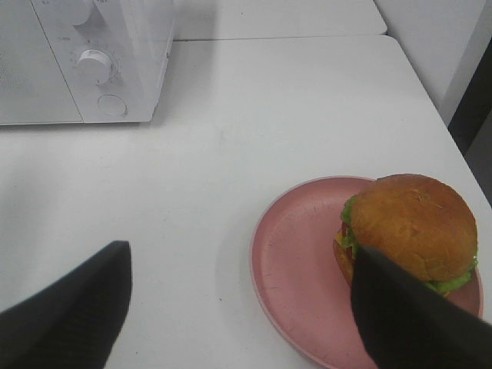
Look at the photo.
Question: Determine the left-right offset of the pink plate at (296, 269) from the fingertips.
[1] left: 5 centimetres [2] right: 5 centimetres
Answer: [2]

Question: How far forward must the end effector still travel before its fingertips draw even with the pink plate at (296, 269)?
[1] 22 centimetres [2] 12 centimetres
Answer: [1]

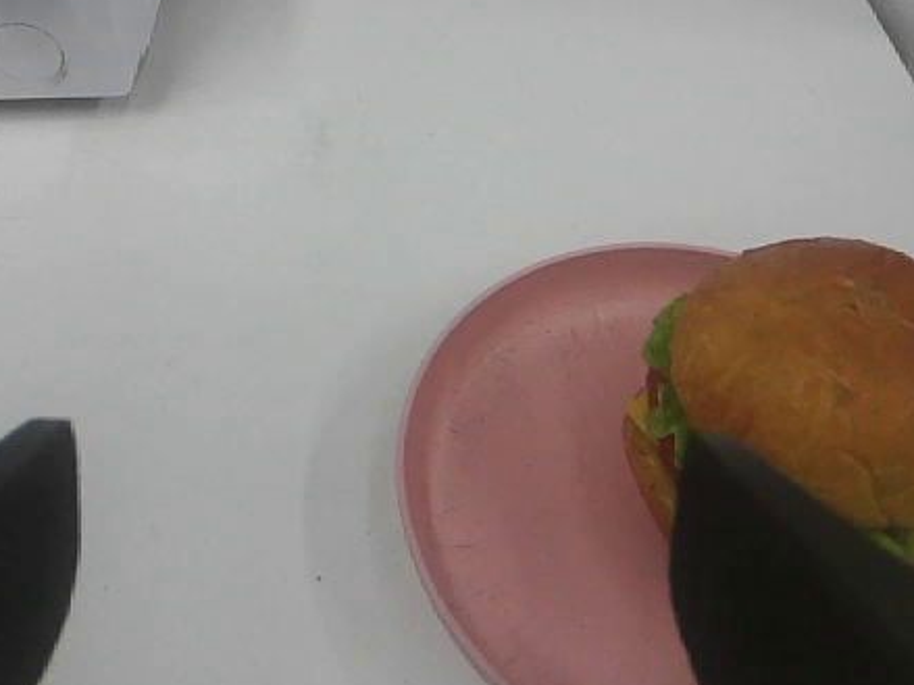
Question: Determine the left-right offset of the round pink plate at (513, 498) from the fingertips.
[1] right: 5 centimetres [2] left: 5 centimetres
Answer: [1]

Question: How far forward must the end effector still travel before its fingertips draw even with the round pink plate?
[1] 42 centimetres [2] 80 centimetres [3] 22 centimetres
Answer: [3]

